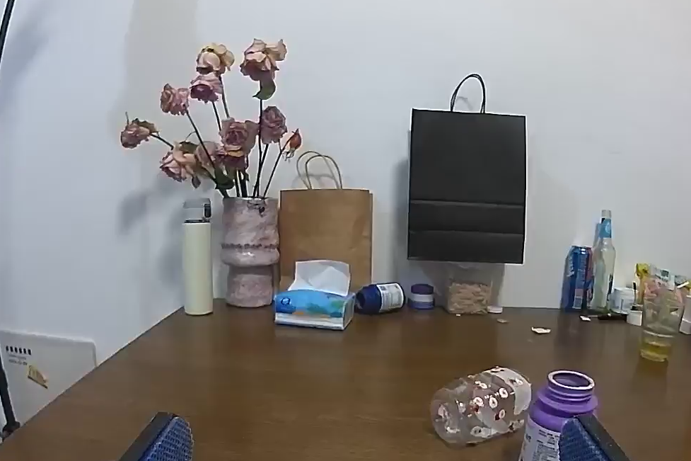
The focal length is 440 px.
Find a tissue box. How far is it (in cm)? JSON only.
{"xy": [296, 306], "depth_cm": 80.8}
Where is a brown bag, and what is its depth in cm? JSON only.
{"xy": [324, 223], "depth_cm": 96.9}
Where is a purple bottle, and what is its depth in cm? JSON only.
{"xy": [567, 396], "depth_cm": 32.7}
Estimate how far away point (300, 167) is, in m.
0.996
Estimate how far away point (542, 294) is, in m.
1.087
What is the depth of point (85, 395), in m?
0.449
